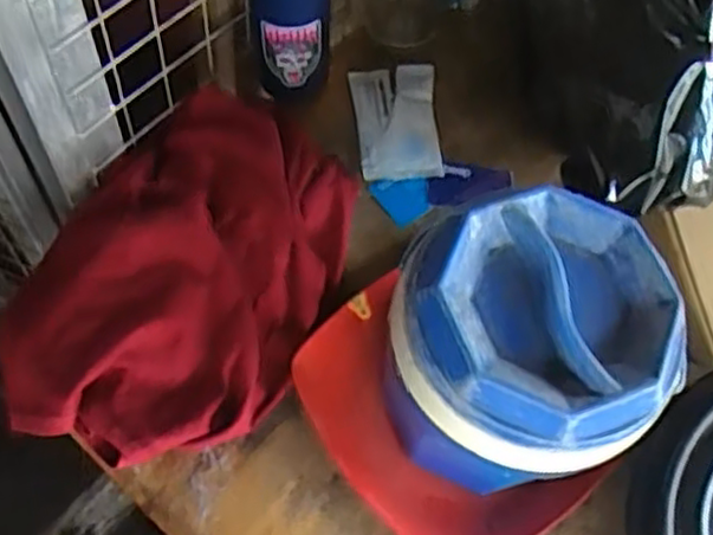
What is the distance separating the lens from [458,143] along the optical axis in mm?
811

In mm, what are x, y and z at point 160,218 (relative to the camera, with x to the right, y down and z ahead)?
(-172, -43, 706)

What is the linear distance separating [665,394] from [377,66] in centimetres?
46.3

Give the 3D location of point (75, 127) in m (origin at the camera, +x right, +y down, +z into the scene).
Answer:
(-0.241, -0.120, 0.686)

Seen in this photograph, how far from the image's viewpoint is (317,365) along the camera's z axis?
2.277 feet

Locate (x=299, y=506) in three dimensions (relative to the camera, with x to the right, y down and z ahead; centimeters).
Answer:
(-4.6, 19.4, 66.2)

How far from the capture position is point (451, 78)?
2.750 ft

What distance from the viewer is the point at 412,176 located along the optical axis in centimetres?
79.2

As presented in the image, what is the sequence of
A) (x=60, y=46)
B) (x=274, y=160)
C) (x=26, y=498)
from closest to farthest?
1. (x=60, y=46)
2. (x=274, y=160)
3. (x=26, y=498)

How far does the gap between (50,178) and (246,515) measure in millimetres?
351

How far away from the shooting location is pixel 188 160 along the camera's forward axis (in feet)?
2.47

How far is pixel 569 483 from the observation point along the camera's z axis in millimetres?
668

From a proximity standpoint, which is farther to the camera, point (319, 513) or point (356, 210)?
point (356, 210)

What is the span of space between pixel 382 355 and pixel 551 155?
240 mm

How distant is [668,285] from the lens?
52.9cm

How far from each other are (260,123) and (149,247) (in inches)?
6.41

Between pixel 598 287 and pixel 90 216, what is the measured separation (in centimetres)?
46.7

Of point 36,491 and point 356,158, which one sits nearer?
point 356,158

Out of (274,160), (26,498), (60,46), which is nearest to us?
(60,46)

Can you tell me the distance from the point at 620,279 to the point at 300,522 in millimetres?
316

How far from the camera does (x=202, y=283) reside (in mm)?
689

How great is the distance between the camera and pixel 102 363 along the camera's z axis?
64.6 cm

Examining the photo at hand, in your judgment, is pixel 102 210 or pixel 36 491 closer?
pixel 102 210
